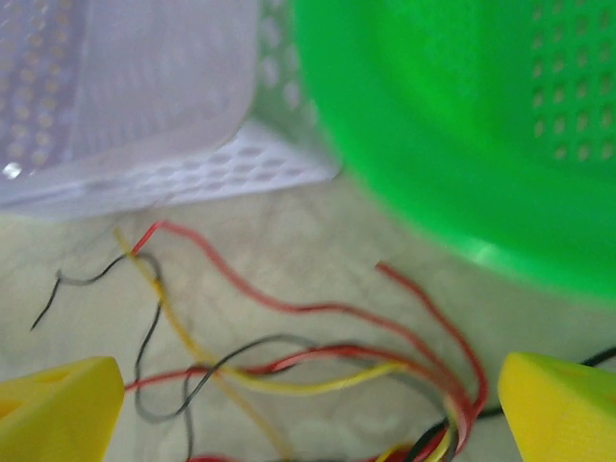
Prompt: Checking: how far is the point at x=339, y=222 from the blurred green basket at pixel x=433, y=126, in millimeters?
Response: 108 millimeters

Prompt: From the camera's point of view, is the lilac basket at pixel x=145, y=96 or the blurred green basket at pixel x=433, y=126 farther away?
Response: the lilac basket

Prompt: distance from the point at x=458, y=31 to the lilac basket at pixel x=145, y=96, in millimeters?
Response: 213 millimeters

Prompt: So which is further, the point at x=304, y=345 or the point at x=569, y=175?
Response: the point at x=304, y=345

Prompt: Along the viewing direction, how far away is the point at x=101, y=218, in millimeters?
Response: 267 millimeters

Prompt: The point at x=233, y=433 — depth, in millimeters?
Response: 184 millimeters

